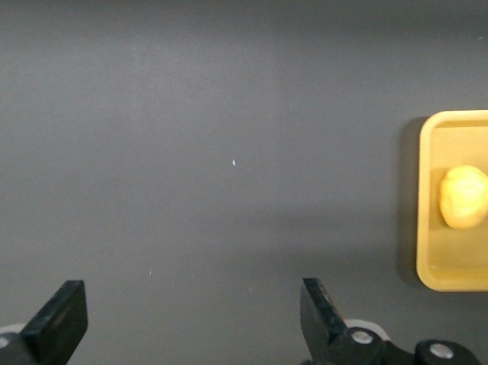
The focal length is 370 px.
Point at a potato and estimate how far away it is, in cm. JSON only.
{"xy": [465, 197], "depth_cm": 50.6}
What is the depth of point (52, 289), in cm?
58.5
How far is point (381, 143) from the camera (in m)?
0.544
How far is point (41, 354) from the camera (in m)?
0.114
